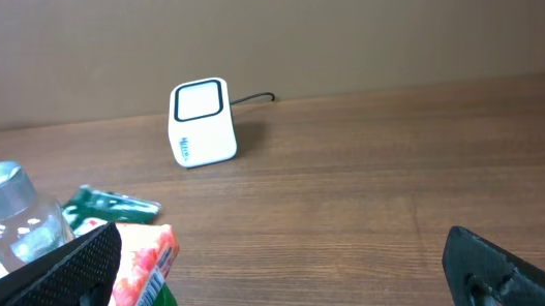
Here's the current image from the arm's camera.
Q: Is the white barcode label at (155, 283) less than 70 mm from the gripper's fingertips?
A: No
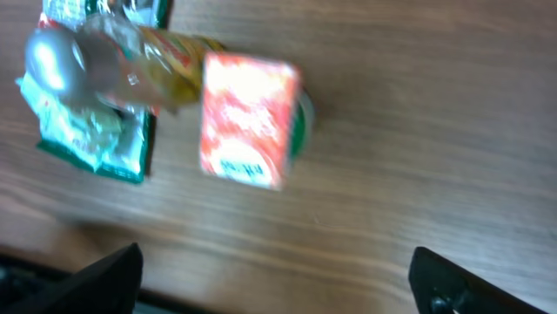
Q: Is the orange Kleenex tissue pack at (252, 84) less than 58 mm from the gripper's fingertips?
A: No
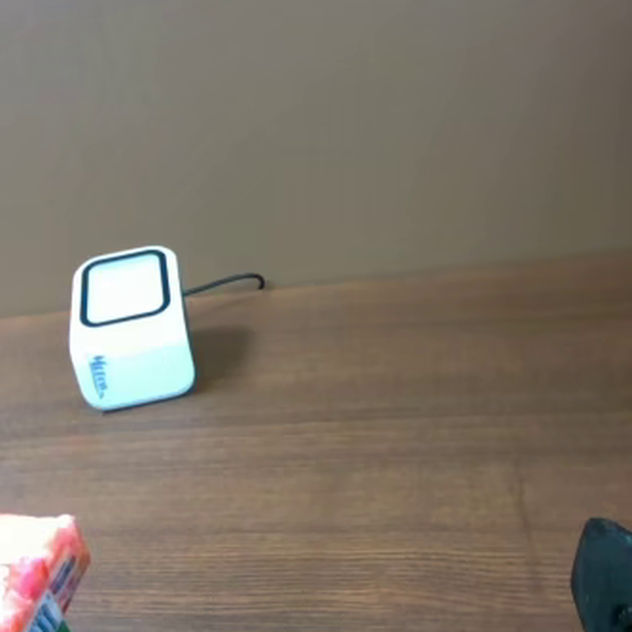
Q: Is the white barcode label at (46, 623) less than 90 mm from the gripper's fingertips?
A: No
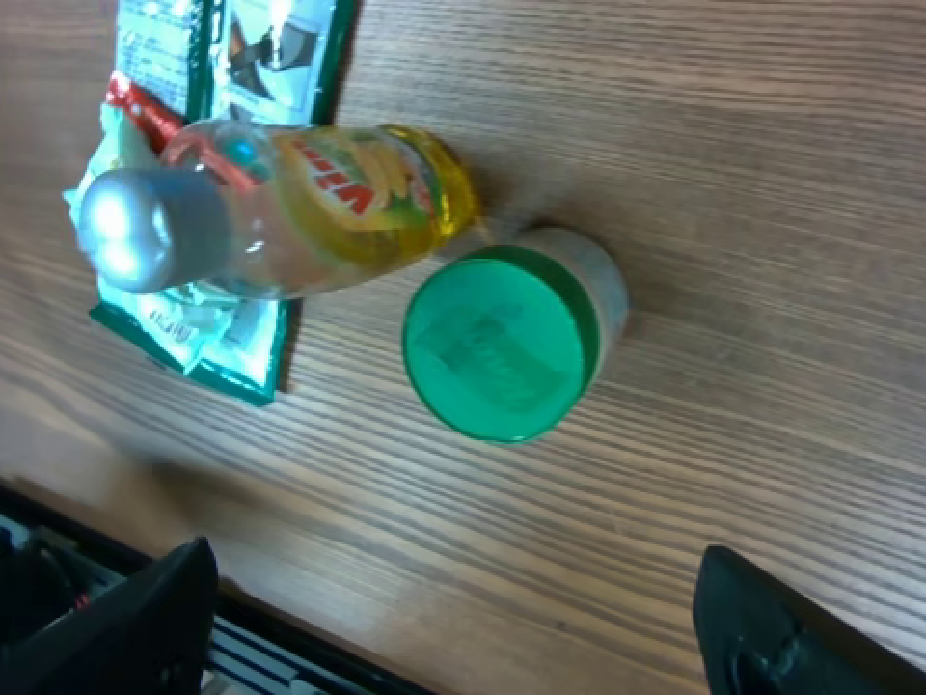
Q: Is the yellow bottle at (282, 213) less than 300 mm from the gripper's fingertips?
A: Yes
